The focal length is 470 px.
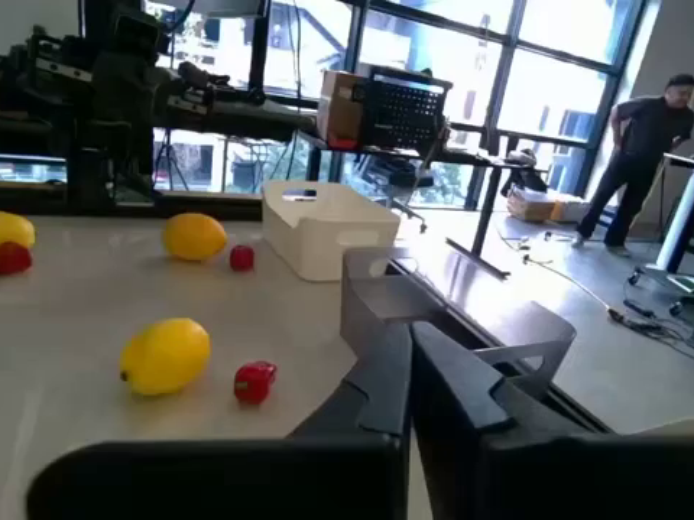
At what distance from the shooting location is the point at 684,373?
229.5 cm

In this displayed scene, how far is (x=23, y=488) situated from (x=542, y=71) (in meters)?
4.905

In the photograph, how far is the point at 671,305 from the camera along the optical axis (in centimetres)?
314.4

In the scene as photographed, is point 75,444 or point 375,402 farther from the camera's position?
point 75,444

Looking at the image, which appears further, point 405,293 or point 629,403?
point 629,403

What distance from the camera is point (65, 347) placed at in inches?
15.11

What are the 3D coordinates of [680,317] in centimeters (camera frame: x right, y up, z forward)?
(219.4, -37.6, 295.9)

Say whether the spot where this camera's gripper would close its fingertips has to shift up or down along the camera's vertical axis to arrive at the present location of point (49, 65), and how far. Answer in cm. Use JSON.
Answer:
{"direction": "up", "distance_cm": 21.2}

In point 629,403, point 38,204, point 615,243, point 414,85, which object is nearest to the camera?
point 38,204

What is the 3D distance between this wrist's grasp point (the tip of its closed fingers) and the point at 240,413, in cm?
26.6

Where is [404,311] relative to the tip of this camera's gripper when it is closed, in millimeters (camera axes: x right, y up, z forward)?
(46, -36, 396)

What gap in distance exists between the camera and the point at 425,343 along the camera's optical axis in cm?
9.0

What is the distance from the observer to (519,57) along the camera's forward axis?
4.180 meters

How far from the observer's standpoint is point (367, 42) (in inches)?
144.39

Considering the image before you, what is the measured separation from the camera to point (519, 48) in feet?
13.596

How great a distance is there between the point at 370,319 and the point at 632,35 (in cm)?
538.2

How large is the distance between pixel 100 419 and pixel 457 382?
0.315 metres

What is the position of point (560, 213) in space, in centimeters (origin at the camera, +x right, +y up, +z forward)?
(219.0, 48.3, 470.8)

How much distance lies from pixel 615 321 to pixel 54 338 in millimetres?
3087

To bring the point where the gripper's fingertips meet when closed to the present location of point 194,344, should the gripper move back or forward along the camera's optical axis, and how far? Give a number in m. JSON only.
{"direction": "forward", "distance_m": 0.242}

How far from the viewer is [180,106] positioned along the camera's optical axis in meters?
0.547

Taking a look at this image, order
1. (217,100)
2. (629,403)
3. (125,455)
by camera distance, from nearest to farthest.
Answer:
(125,455)
(217,100)
(629,403)

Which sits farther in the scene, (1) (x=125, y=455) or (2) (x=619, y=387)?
(2) (x=619, y=387)

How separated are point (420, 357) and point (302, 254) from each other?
1.583 feet

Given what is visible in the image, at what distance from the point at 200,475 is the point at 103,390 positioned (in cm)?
35.8

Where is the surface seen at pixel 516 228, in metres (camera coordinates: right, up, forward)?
(1.651, 0.302, 4.481)

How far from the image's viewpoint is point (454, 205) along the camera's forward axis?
4.498m
